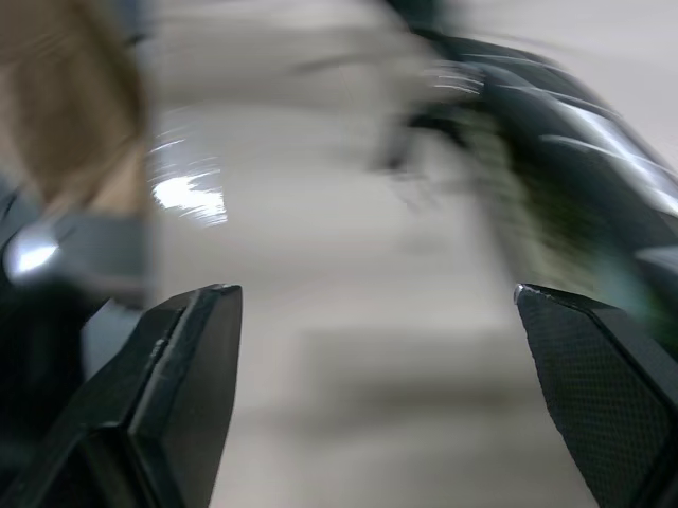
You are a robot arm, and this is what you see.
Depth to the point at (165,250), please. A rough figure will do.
20 centimeters.
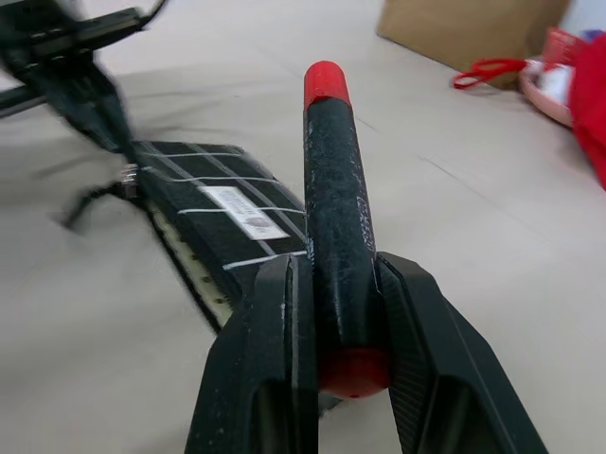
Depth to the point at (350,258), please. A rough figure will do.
8 centimeters.
